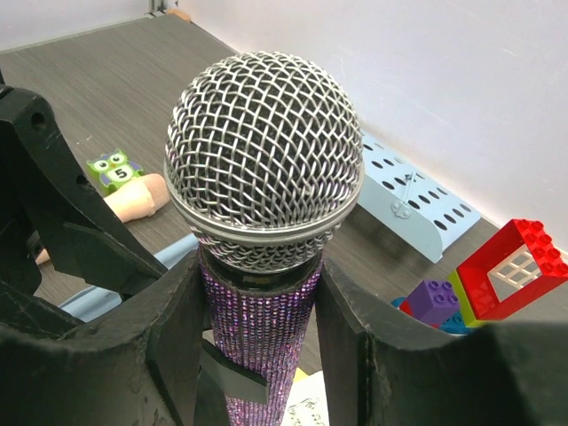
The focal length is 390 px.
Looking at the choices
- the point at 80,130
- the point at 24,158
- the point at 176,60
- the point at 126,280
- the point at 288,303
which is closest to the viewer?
the point at 288,303

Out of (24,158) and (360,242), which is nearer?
(24,158)

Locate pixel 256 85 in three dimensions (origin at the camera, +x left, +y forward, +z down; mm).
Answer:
(6, 84, -28)

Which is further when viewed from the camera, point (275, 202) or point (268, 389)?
point (268, 389)

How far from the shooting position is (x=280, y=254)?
95 mm

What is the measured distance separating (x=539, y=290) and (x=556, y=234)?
30.3cm

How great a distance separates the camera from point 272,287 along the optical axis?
0.366 ft

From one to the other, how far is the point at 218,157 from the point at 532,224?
1.291 feet

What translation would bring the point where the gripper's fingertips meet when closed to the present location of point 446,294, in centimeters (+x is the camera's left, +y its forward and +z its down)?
(-17.6, 24.9, 6.4)

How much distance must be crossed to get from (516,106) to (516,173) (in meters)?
0.103

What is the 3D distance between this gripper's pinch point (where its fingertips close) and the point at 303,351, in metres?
0.290

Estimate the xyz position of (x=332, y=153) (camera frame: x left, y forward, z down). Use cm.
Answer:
(-1.1, 8.6, -1.3)

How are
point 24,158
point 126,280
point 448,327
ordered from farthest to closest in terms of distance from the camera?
point 448,327 > point 126,280 > point 24,158

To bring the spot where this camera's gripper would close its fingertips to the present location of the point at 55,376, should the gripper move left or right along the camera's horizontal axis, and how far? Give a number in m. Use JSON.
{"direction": "left", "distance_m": 0.019}

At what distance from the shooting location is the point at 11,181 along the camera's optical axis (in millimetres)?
151

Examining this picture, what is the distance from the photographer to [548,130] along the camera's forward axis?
54.5 cm

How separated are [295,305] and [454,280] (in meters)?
0.386

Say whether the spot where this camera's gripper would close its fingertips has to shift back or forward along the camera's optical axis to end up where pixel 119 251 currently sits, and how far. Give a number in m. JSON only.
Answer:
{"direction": "forward", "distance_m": 0.021}

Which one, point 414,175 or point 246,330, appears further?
point 414,175

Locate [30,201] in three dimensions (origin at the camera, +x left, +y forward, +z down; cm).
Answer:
(10.5, 15.5, -0.5)

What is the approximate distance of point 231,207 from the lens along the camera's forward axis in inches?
3.35

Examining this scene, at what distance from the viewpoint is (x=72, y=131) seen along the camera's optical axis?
0.525m

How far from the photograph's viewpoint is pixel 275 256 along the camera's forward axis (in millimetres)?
96

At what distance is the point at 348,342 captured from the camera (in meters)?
0.087

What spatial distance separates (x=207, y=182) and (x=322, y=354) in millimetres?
76

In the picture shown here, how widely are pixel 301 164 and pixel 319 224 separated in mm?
15

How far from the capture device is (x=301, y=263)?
0.103 m
